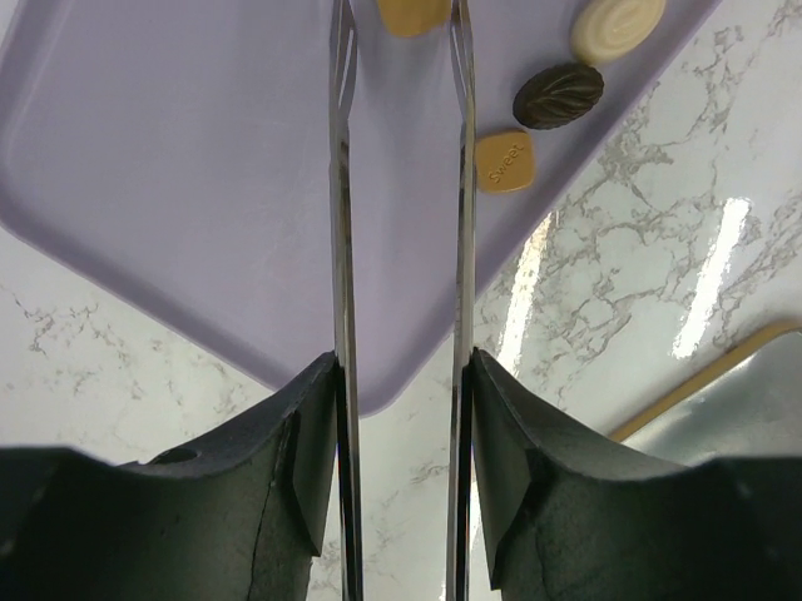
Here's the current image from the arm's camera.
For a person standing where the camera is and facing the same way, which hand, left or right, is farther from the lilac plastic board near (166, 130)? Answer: right
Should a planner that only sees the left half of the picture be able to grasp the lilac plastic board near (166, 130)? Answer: yes
